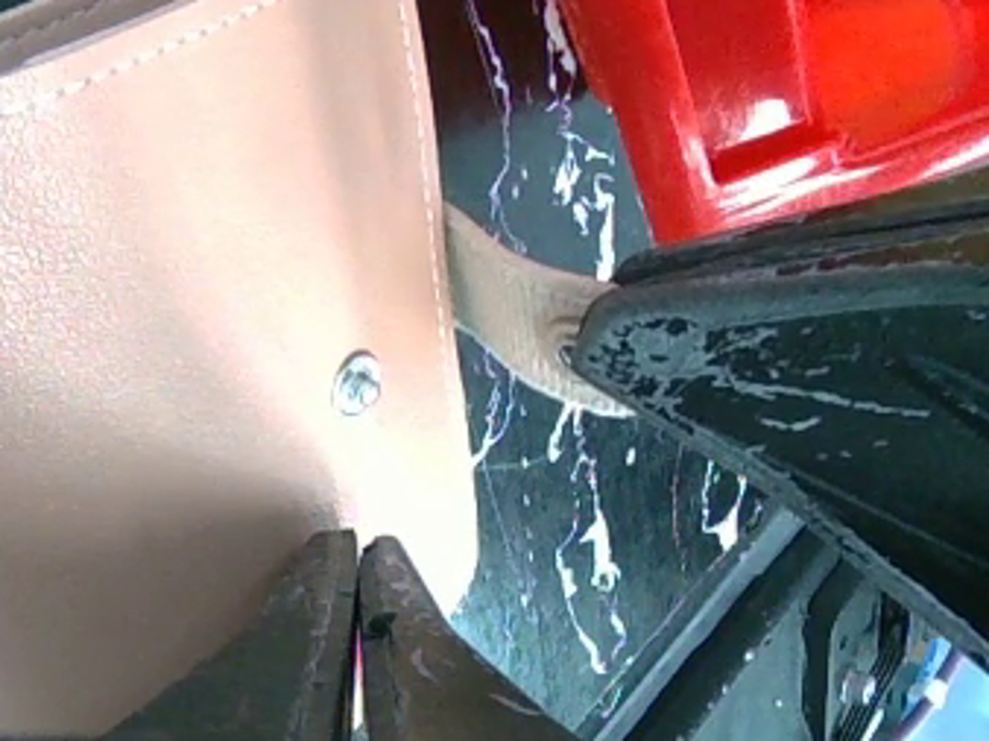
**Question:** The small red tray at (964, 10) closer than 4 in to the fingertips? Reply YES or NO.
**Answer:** NO.

